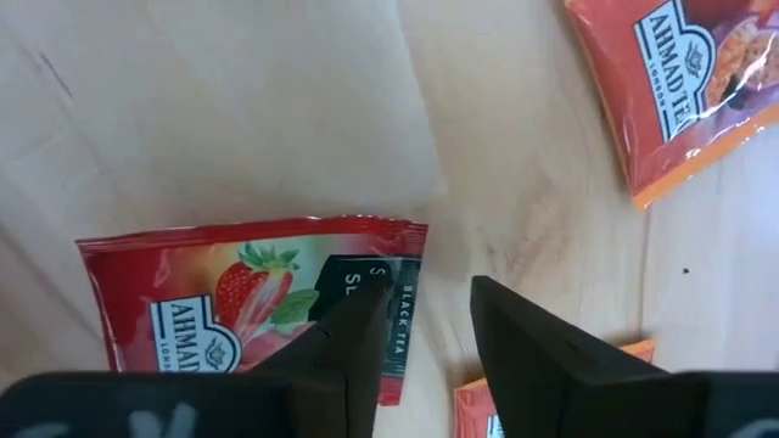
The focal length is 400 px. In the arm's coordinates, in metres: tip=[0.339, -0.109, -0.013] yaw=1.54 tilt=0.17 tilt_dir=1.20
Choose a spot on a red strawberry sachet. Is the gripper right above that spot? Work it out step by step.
Red strawberry sachet: pixel (212, 292)
Spot straight below the gripper: (432, 289)
Error right in the image: about -0.054 m
Error up in the image: about 0.009 m
Image right, in the arm's axes = (cos(yaw), sin(yaw)) = (cos(1.54), sin(1.54)) = (0.031, 1.000)
Image up, in the arm's axes = (-sin(yaw), cos(yaw)) = (-1.000, 0.031)
Move = error right * image right + error up * image up = -0.054 * (0.031, 1.000) + 0.009 * (-1.000, 0.031) = (-0.011, -0.054) m
Goal = tip + move = (0.339, -0.109) + (-0.011, -0.054) = (0.328, -0.163) m
Distance to move = sqrt((-0.011)^2 + (-0.054)^2) = 0.055 m
Lined up (within 0.02 m)? 0.055 >= 0.02, so no
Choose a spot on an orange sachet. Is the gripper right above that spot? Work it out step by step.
Orange sachet: pixel (683, 54)
Spot straight below the gripper: (432, 289)
Error right in the image: about 0.055 m
Error up in the image: about 0.060 m
Image right, in the arm's axes = (cos(yaw), sin(yaw)) = (cos(1.54), sin(1.54)) = (0.031, 1.000)
Image up, in the arm's axes = (-sin(yaw), cos(yaw)) = (-1.000, 0.031)
Move = error right * image right + error up * image up = 0.055 * (0.031, 1.000) + 0.060 * (-1.000, 0.031) = (-0.058, 0.057) m
Goal = tip + move = (0.339, -0.109) + (-0.058, 0.057) = (0.281, -0.052) m
Distance to move = sqrt((-0.058)^2 + 0.057^2) = 0.081 m
Lined up (within 0.02 m)? 0.081 >= 0.02, so no
